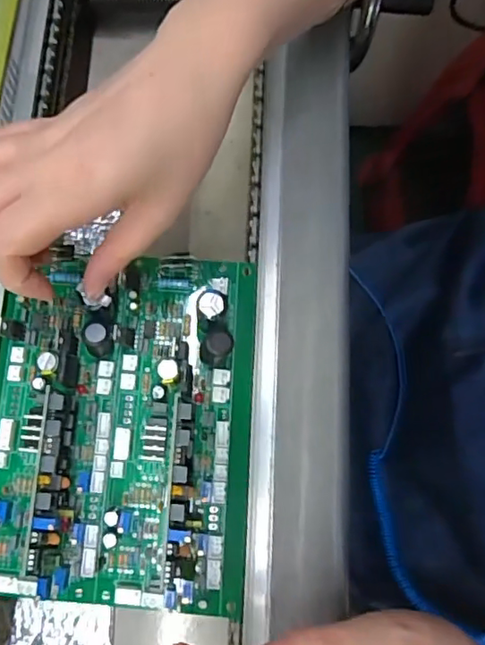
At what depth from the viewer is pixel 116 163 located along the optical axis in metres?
0.209

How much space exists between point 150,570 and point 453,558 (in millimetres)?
242

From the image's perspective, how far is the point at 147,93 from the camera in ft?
0.700

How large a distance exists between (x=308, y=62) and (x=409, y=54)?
2.261 ft

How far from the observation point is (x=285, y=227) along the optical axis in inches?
11.99

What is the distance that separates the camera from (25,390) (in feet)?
0.909

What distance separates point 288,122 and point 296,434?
0.565 ft

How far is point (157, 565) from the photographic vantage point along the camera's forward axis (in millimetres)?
260

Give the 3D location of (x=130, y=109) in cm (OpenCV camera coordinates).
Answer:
(-4.6, -8.3, 21.2)

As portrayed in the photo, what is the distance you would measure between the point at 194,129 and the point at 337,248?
4.51 inches

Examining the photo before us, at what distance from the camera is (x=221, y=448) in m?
0.275

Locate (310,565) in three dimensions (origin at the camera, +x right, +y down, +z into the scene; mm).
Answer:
(27, 112, 256)

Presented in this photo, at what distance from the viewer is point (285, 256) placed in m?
0.298

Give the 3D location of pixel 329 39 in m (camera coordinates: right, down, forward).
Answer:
(0.043, -0.154, 0.312)

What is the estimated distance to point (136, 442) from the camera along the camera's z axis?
0.905ft

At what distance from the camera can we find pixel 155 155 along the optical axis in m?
0.214
